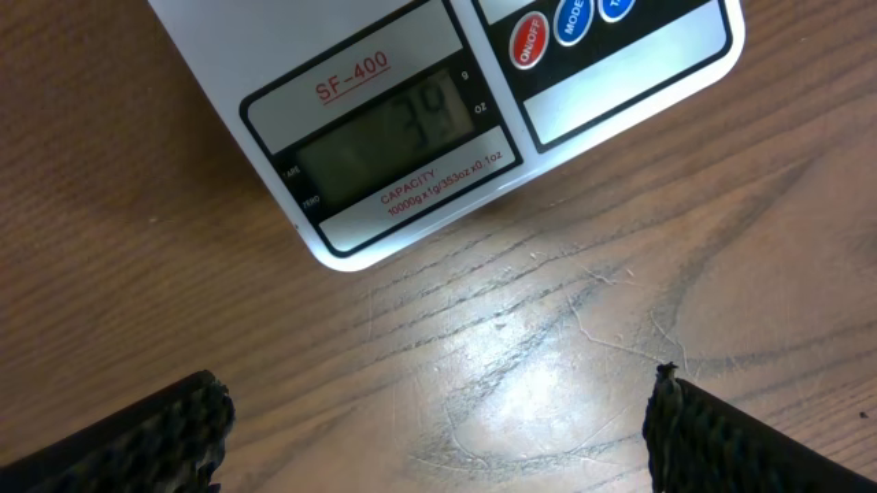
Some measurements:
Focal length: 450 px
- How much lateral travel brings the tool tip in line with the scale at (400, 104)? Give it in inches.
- 0.4 inches to the left
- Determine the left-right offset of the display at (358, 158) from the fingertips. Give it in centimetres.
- 2.5 centimetres to the left
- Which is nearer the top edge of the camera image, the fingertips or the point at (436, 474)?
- the fingertips
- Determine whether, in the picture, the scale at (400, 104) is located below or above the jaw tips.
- above
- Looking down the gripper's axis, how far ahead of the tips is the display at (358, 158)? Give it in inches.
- 2.5 inches
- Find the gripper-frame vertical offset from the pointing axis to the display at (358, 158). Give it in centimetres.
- 3.7 centimetres up
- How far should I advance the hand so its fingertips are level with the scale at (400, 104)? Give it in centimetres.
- 6.6 centimetres
